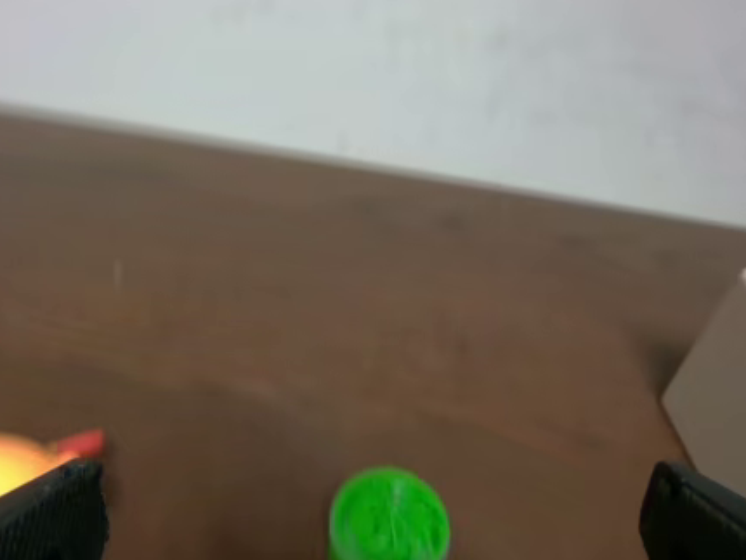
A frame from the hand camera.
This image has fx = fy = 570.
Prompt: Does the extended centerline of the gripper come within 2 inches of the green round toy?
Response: nope

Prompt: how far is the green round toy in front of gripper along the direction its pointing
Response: 3.9 inches

